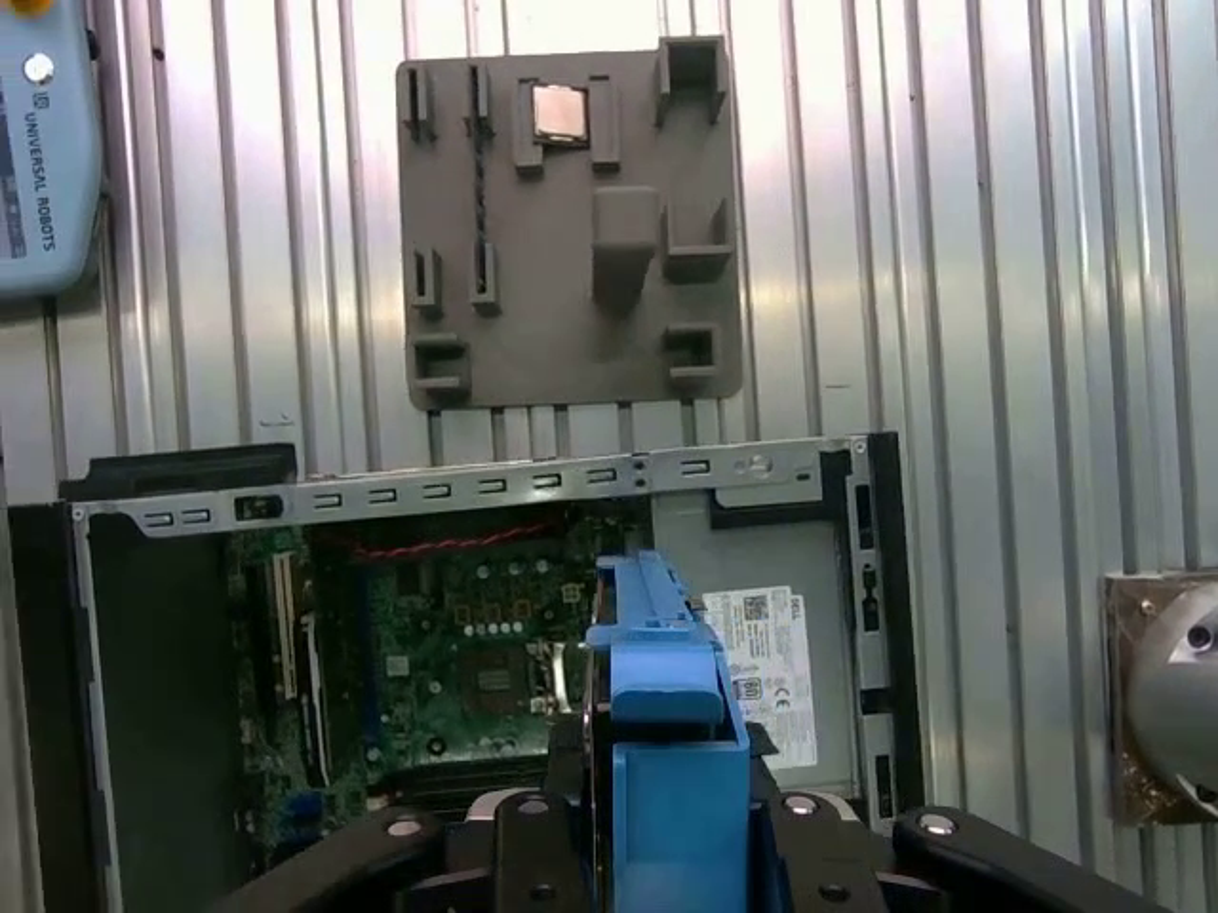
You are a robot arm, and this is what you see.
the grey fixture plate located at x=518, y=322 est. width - 20.3 cm
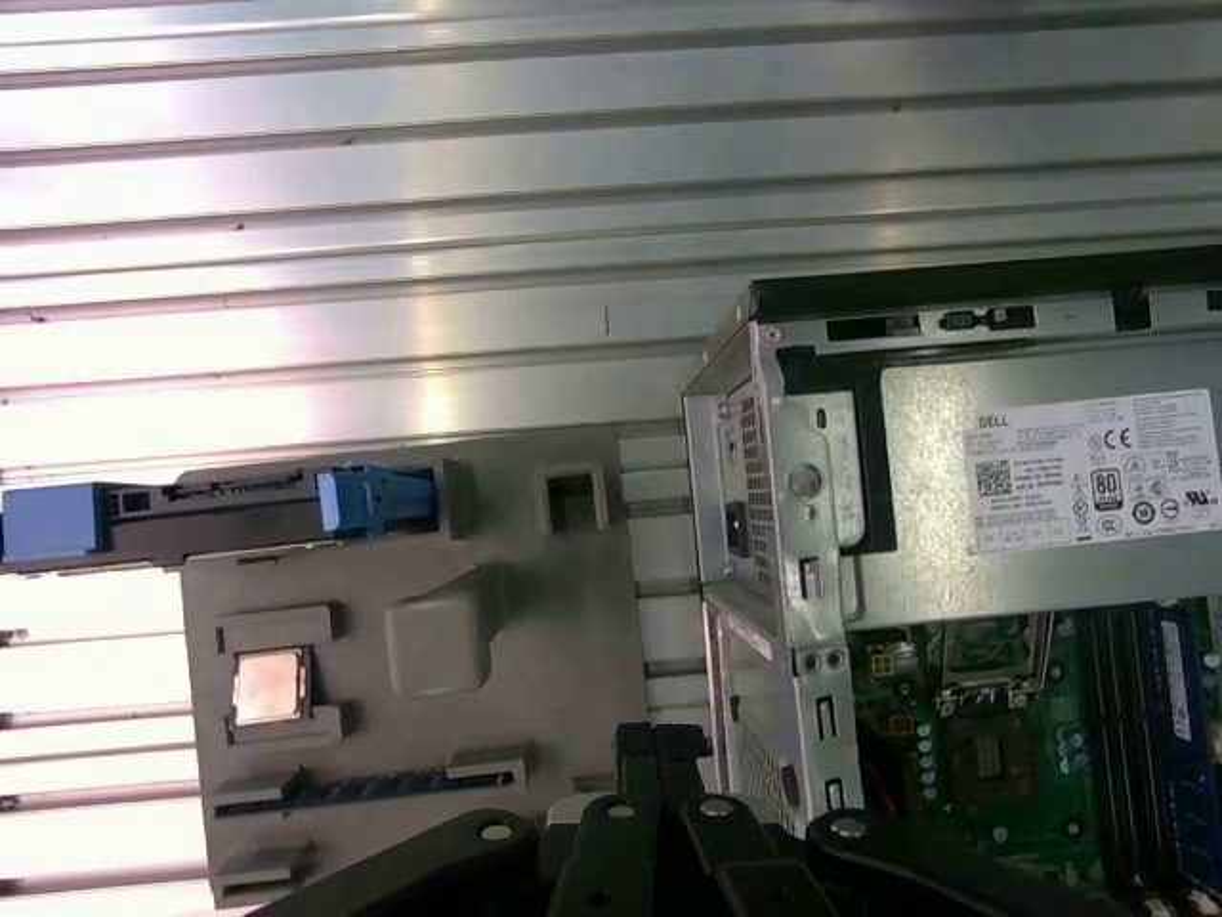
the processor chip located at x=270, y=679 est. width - 3.4 cm
